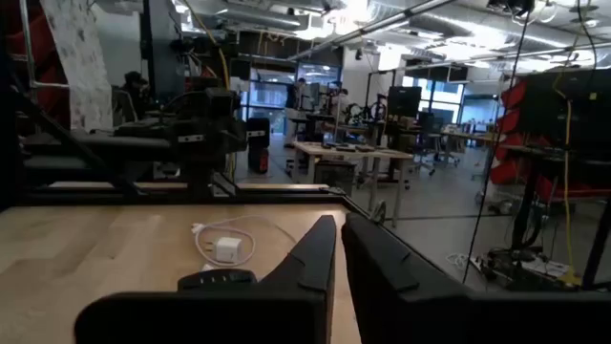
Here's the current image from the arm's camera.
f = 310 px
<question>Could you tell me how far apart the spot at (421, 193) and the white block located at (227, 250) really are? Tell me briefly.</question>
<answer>Straight line: 13.3 ft.</answer>
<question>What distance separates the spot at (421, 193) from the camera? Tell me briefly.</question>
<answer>It's roughly 13.8 ft from the lens.</answer>
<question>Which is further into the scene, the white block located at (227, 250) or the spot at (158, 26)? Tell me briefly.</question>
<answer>The spot at (158, 26), it's more distant.</answer>
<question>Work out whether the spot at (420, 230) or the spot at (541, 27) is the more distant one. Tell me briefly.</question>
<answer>It's the spot at (541, 27).</answer>
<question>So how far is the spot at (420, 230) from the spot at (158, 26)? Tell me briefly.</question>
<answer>About 9.1 ft, straight-line.</answer>
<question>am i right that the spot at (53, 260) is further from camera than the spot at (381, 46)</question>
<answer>No.</answer>
